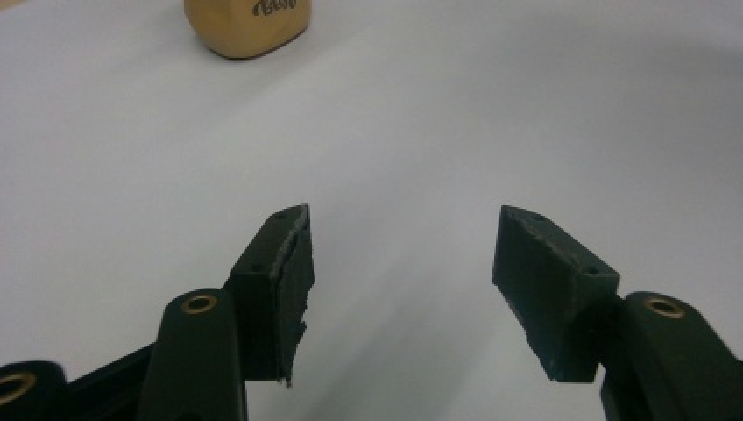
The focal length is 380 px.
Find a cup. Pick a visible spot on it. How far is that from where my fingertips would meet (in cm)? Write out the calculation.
Where the fingertips would meet: at (404, 236), depth ≈ 11.4 cm
Cup: at (247, 25), depth ≈ 24.1 cm
Forward = object depth − fingertip depth = 24.1 − 11.4 = 12.7 cm
Right of the fingertips ≈ -8.8 cm
Down from the fingertips ≈ -12.5 cm
Distance = √(forward² + right² + down²) = √(12.7² + (-8.8)² + (-12.5)²) = 19.9 cm
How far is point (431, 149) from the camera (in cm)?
22.3
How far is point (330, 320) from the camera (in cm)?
16.7
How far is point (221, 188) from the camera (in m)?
0.204
